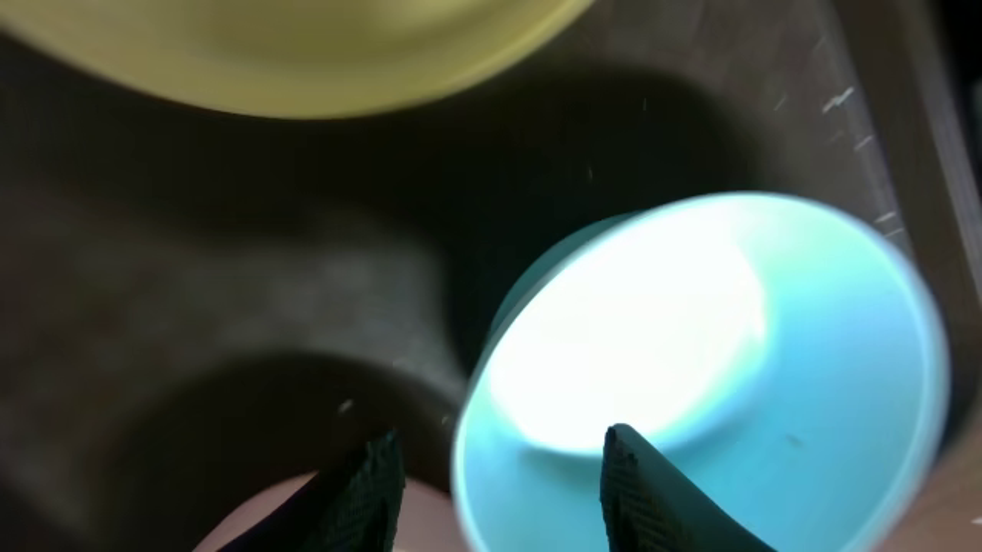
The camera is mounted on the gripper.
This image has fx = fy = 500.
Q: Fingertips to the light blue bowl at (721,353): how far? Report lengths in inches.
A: 3.6 inches
